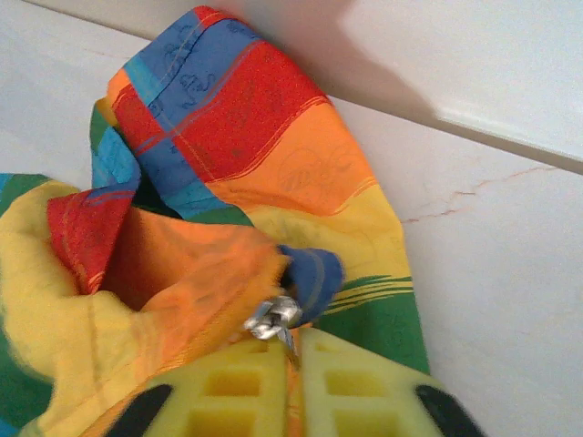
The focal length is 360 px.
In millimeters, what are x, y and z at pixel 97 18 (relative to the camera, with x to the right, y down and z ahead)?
(-188, -196, 347)

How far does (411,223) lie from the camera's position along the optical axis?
19.6cm

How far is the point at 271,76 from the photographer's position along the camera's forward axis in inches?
8.36

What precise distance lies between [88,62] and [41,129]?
7.8cm

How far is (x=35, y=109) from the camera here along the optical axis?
334 mm

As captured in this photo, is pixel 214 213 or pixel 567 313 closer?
pixel 567 313

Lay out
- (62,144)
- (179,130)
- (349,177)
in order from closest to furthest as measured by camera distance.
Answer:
(349,177) < (179,130) < (62,144)

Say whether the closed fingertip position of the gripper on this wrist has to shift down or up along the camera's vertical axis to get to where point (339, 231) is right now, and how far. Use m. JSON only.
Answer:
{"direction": "up", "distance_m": 0.027}

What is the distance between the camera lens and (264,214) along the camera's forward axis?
0.199 m

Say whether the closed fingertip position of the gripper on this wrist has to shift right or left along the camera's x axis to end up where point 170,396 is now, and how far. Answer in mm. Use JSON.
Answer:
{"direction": "left", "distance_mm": 22}

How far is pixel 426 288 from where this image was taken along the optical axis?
0.597ft

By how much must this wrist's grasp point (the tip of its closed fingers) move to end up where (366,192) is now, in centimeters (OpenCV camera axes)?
(3.8, -4.7, 9.0)

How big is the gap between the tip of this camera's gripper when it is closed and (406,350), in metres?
0.083

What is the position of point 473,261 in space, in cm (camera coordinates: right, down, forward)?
(9.3, 2.2, 18.0)

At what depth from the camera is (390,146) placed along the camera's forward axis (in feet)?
0.710

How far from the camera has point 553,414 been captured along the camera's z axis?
150mm

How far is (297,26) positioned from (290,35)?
0.011m

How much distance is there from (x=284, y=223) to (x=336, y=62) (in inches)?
4.17

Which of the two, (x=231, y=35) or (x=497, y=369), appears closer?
(x=497, y=369)

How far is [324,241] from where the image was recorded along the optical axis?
18.1cm

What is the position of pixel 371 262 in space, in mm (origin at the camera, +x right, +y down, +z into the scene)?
(39, 21, 173)

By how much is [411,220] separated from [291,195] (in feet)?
0.222

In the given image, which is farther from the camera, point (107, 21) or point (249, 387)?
point (107, 21)

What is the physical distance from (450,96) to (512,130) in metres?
0.037

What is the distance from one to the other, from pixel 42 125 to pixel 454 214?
34.9 cm

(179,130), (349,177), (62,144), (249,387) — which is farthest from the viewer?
(62,144)

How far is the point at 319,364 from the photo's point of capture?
7.1 centimetres
